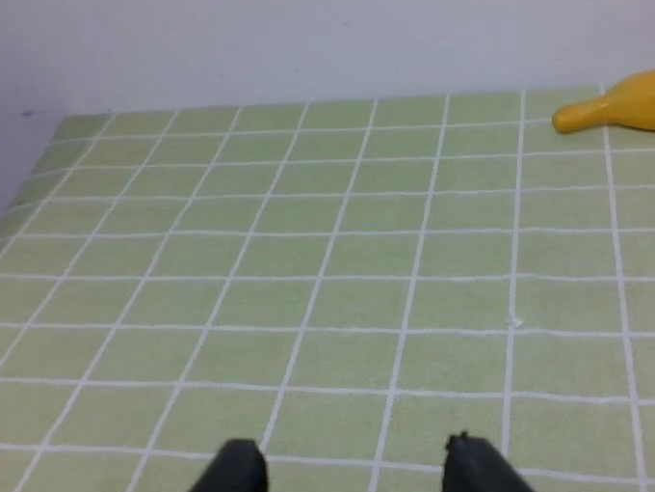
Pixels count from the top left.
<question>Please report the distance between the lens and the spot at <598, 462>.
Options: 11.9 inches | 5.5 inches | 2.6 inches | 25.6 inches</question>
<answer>11.9 inches</answer>
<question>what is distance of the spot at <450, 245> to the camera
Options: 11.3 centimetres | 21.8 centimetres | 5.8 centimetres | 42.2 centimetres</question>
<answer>42.2 centimetres</answer>
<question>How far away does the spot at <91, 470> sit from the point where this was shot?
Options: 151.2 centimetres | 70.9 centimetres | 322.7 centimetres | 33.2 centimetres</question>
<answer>33.2 centimetres</answer>
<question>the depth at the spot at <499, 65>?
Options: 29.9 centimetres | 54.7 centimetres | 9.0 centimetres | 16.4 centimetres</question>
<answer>54.7 centimetres</answer>
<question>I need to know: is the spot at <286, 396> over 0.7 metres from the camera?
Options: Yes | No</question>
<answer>No</answer>
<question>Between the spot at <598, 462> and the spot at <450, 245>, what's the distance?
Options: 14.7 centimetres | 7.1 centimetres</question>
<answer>14.7 centimetres</answer>
